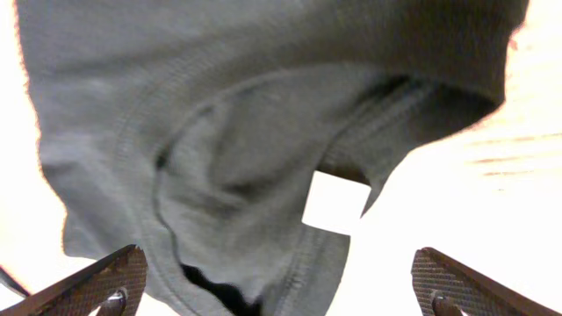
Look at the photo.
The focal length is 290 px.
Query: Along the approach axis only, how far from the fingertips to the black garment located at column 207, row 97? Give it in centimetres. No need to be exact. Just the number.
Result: 9
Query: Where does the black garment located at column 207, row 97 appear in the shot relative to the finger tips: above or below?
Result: above
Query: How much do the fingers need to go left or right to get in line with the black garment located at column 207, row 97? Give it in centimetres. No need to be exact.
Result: 4 to the left
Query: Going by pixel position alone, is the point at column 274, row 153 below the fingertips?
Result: no
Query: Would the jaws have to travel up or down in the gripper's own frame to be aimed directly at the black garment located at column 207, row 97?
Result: up
